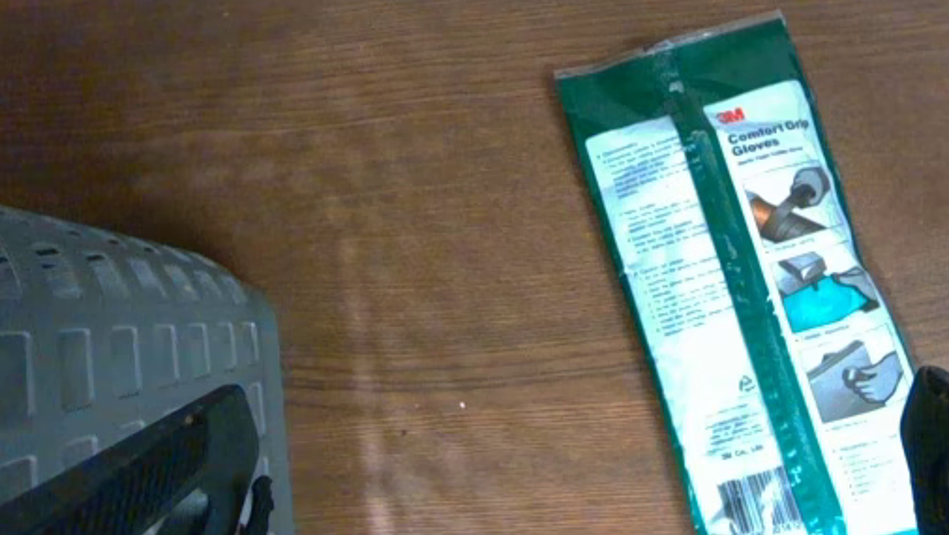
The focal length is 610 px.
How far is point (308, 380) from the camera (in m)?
0.355
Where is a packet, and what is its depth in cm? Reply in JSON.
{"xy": [769, 331], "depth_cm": 32.6}
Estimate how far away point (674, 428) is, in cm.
32.5
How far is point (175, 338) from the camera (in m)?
0.248
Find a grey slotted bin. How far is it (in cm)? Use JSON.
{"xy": [115, 325], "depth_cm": 21.6}
